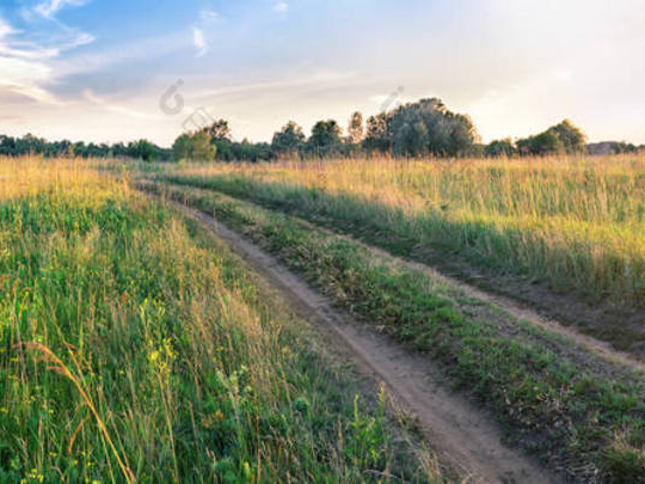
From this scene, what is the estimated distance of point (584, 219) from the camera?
853cm

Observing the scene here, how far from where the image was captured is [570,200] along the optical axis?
9.66m

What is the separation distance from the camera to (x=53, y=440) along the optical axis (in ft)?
9.21

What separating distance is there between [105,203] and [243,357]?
8189 mm

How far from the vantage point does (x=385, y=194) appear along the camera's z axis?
11701 mm

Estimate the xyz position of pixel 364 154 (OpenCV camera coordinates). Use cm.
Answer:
(166, -342, 1772)

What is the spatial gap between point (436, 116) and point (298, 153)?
16.3m

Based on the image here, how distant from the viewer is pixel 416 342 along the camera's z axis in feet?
16.1

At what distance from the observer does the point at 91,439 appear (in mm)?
2821

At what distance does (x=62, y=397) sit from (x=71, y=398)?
3.2 inches

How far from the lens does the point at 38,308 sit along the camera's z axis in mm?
4618

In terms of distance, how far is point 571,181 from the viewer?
11888mm

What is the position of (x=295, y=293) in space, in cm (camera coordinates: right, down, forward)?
(-39, 74, 652)

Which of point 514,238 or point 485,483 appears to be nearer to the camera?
point 485,483

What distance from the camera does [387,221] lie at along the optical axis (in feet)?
34.2

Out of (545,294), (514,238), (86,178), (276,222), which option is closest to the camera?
(545,294)

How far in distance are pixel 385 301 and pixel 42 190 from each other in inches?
387

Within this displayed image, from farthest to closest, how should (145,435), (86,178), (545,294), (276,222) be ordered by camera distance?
(86,178) → (276,222) → (545,294) → (145,435)

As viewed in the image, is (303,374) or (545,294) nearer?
(303,374)

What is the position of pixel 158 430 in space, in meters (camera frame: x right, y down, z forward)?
(-1.04, 1.20, 2.86)

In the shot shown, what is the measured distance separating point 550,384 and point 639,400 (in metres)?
0.63

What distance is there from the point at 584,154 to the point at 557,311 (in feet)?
40.6
